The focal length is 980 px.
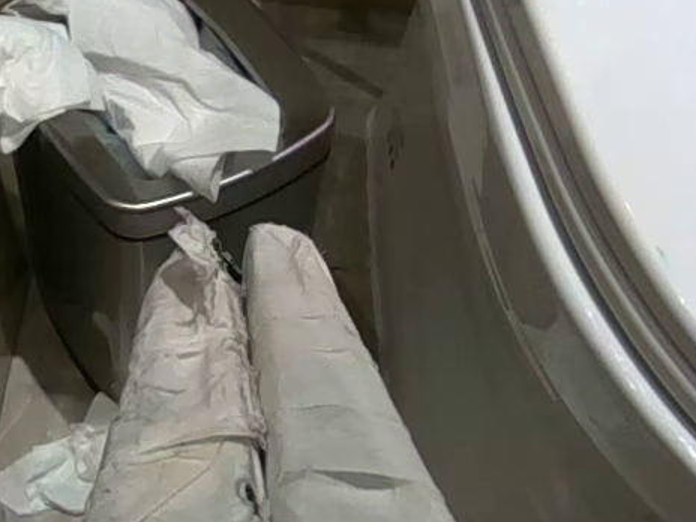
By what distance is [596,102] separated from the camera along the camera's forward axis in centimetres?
43.9

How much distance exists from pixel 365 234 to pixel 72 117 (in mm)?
440

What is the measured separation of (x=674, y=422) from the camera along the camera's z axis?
39.6 cm

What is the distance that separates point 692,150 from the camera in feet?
1.408

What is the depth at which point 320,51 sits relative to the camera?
1147 millimetres

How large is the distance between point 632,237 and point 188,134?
312 mm

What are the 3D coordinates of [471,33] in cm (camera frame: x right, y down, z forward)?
(5.8, -11.3, 51.6)

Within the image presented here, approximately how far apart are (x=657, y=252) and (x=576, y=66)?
0.097 meters

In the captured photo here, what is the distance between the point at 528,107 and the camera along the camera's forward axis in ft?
1.523

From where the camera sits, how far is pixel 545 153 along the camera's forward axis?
0.450 metres

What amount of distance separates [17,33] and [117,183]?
0.448 feet

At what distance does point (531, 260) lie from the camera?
45.4 cm

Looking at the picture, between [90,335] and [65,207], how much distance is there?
0.468 feet

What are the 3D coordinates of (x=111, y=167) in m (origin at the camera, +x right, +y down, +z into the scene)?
(-0.148, -0.059, 0.599)

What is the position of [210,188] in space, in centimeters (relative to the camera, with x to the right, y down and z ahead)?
(-8.3, -4.3, 58.0)

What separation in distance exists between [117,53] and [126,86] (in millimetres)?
24

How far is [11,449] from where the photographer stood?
79.3cm

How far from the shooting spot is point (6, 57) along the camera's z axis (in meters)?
0.617
